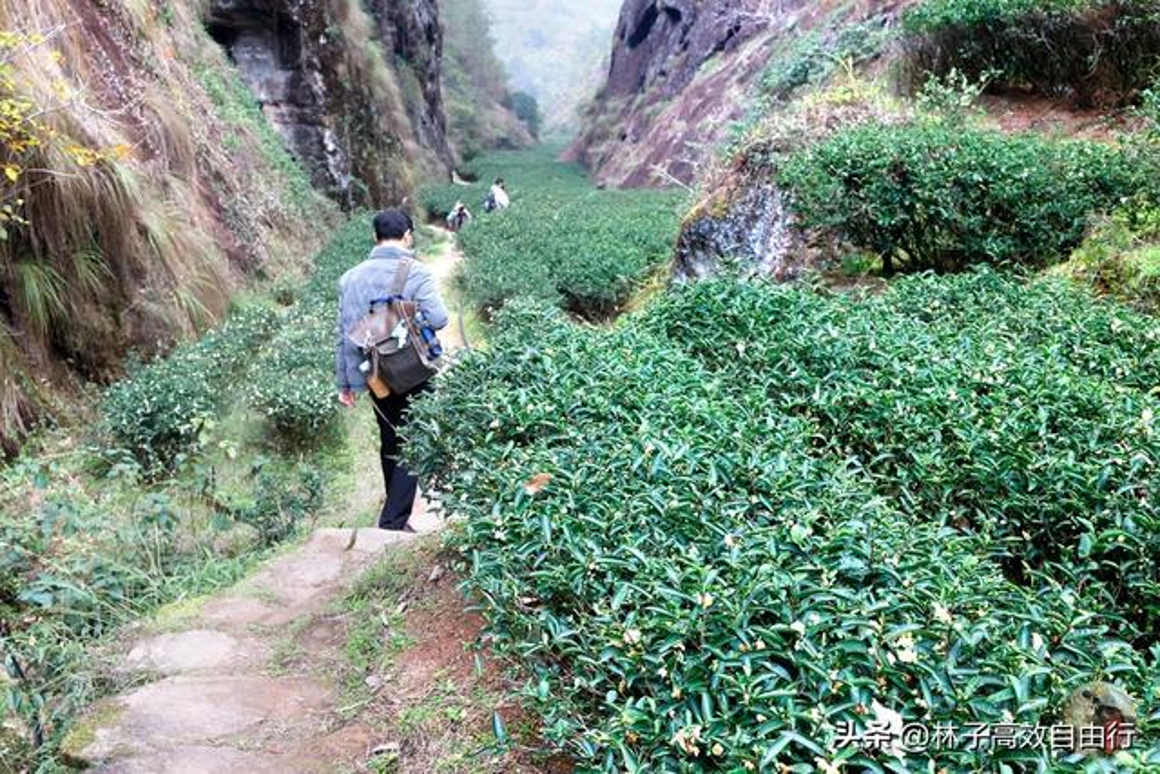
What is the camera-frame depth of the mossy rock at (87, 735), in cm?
259.1
